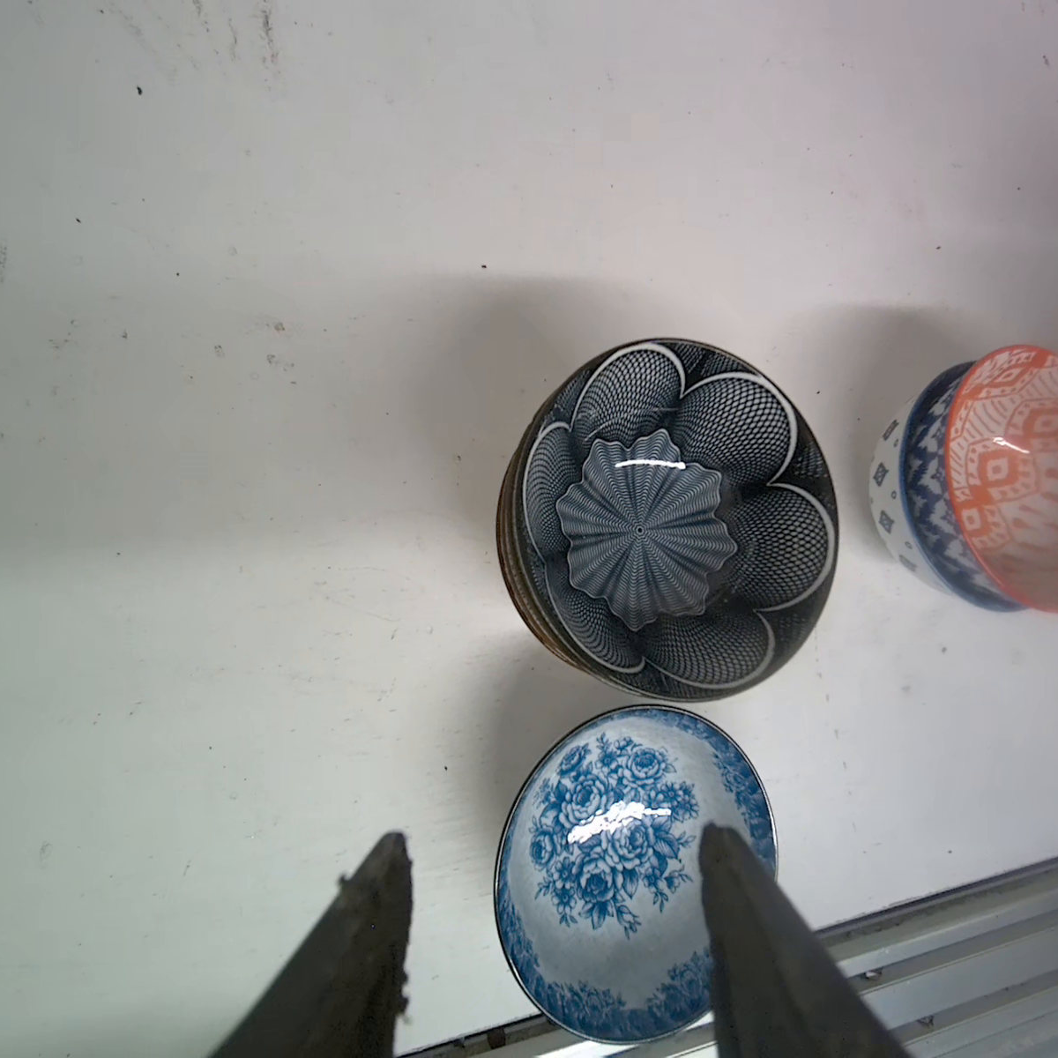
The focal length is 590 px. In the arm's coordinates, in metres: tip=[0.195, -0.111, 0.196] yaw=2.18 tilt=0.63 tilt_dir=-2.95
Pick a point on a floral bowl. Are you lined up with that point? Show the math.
Floral bowl: at (609, 854)
Where the gripper would land if it went straight down: (448, 680)
Offset right in the picture ≈ 0.074 m
Offset up in the picture ≈ -0.076 m
Picture right, in the arm's axes = (cos(yaw), sin(yaw)) = (cos(2.18), sin(2.18)) = (-0.572, 0.820)
Picture up, in the arm's axes = (-sin(yaw), cos(yaw)) = (-0.820, -0.572)
Move = offset right × picture right + offset up × picture up = 0.074 × (-0.572, 0.820) + (-0.076) × (-0.820, -0.572) = (0.020, 0.104) m
Goal = tip + move = (0.195, -0.111) + (0.020, 0.104) = (0.215, -0.007) m
Length of the move = √(0.020² + 0.104²) = 0.106 m
Lined up (within 0.02 m)? 0.106 ≥ 0.02, so no
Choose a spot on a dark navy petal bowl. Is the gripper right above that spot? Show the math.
Dark navy petal bowl: at (670, 522)
Where the gripper would land if it went straight down: (448, 680)
Offset right in the picture ≈ 0.082 m
Offset up in the picture ≈ 0.065 m
Picture right, in the arm's axes = (cos(yaw), sin(yaw)) = (cos(2.18), sin(2.18)) = (-0.572, 0.820)
Picture up, in the arm's axes = (-sin(yaw), cos(yaw)) = (-0.820, -0.572)
Move = offset right × picture right + offset up × picture up = 0.082 × (-0.572, 0.820) + 0.065 × (-0.820, -0.572) = (-0.100, 0.030) m
Goal = tip + move = (0.195, -0.111) + (-0.100, 0.030) = (0.095, -0.081) m
Length of the move = √((-0.100)² + 0.030²) = 0.104 m
Lined up (within 0.02 m)? 0.104 ≥ 0.02, so no
